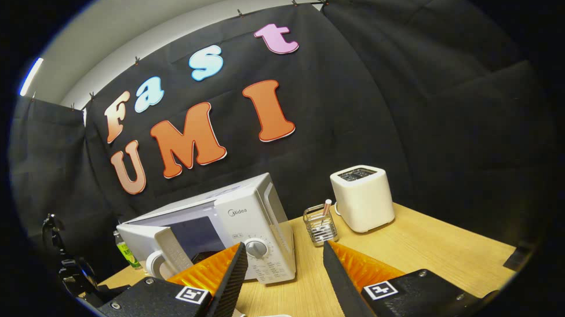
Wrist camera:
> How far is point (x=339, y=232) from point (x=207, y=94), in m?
0.815 m
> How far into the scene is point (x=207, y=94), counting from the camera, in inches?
29.6 in
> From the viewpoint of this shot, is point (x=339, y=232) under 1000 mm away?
yes
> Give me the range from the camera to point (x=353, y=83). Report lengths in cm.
74.1 cm
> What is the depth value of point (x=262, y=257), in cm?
29.2 cm
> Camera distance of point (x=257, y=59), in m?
0.754 m
